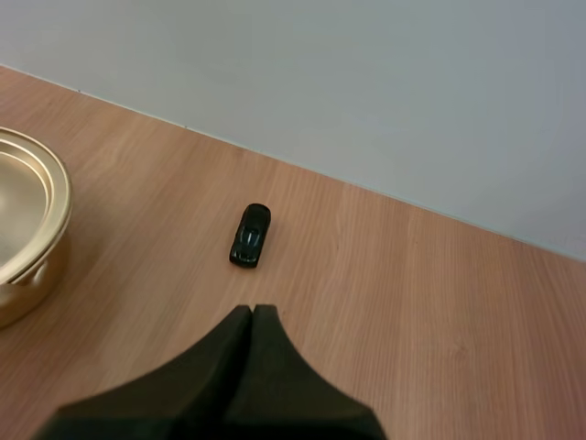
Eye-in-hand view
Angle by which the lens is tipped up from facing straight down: 39°
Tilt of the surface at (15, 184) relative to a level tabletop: 9°
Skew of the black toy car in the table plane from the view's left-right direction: 78°
